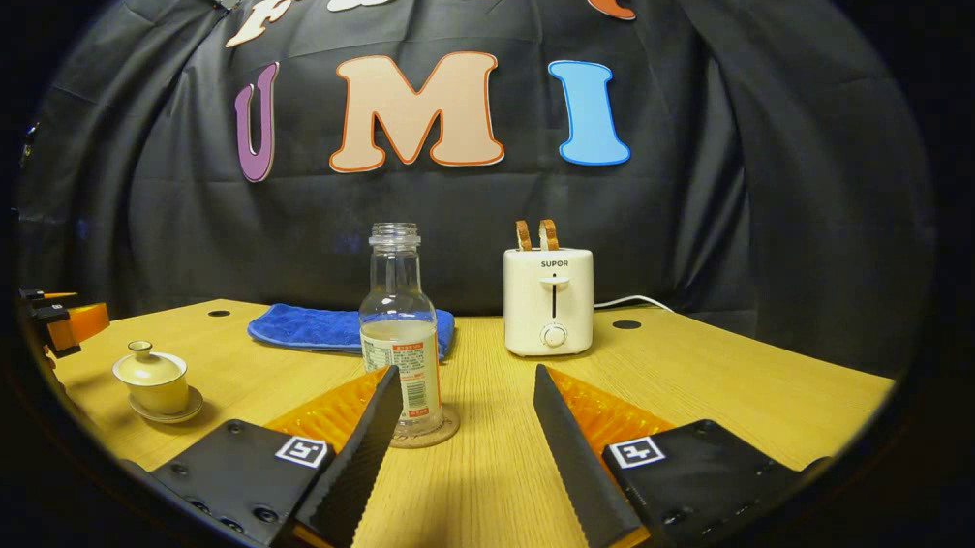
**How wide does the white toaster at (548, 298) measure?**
Something like 11.6 cm.

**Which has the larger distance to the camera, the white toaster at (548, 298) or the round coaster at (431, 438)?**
The white toaster is the farther one.

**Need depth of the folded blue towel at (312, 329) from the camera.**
It's roughly 42.5 cm from the lens.

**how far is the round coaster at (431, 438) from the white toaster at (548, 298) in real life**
It comes to 24.0 cm.

